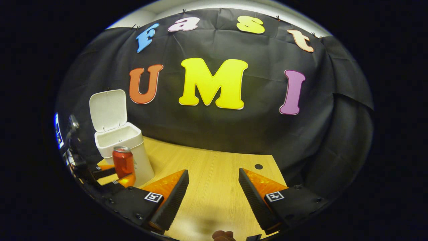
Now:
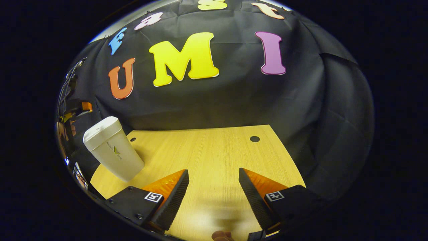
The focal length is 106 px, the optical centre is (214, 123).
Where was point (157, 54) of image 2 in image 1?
[189, 70]
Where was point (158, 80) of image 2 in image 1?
[185, 99]
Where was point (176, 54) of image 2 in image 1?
[208, 77]
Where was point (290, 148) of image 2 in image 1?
[285, 176]
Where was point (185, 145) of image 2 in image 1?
[196, 164]
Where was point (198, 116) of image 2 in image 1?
[213, 139]
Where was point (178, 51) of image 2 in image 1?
[211, 74]
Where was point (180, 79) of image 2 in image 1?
[207, 104]
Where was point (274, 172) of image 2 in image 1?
hidden
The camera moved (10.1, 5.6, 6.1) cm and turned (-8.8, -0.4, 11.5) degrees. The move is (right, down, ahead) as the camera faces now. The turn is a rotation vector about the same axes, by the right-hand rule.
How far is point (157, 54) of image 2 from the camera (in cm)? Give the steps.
Same point in image 1: (189, 70)
Lens distortion: too large to triangulate
Estimated depth ~ 38.9 cm
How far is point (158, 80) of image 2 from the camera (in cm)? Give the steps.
Same point in image 1: (185, 99)
Lens distortion: too large to triangulate
Estimated depth ~ 47.3 cm
